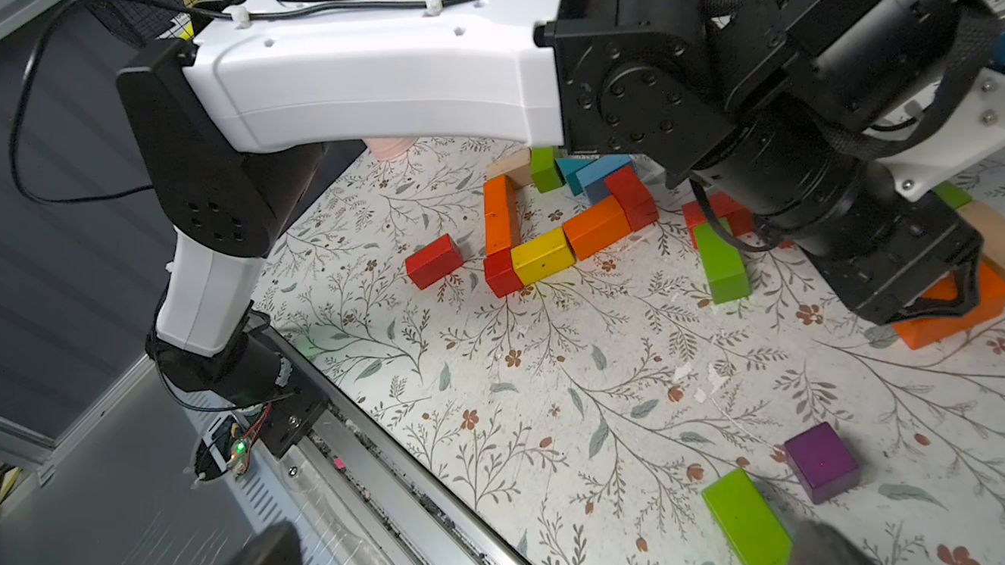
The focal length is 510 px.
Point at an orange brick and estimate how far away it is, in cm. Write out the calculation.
Location: (599, 226)
Opposite edges: (569, 243), (624, 212)
Apparent size = sqrt((624 - 569)^2 + (243 - 212)^2) = 63 px
Actual size ≈ 6.0 cm
Depth = focal length * actual size / apparent size = 510 * 6.0 / 63 = 48.6 cm
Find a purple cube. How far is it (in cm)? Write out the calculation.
Location: (826, 469)
Opposite edges: (796, 476), (846, 449)
Apparent size = sqrt((846 - 796)^2 + (476 - 449)^2) = 57 px
Actual size ≈ 3.2 cm
Depth = focal length * actual size / apparent size = 510 * 3.2 / 57 = 28.6 cm
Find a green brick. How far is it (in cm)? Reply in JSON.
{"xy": [548, 169], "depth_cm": 57.8}
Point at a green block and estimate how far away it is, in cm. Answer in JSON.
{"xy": [750, 525], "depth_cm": 29.2}
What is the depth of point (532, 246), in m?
0.509
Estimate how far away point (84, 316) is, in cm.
68.7
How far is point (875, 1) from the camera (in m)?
0.193
